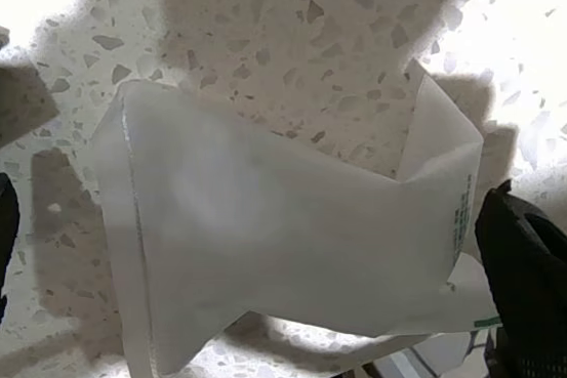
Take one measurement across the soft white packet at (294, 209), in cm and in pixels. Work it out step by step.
True size ≈ 8.4 cm
Edges: (108, 242), (477, 178)
Size in pixels = √((477 − 108)² + (242 − 178)²) = 375 px
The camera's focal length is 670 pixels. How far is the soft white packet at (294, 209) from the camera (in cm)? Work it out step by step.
Depth = focal length × true size ÷ size in pixels = 670 × 8.4 ÷ 375 = 15.0 cm
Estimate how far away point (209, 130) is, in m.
0.144
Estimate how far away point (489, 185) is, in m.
0.155
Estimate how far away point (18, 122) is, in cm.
14.7
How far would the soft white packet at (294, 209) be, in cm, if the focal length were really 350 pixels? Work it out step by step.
Depth = focal length × true size ÷ size in pixels = 350 × 8.4 ÷ 375 = 7.8 cm
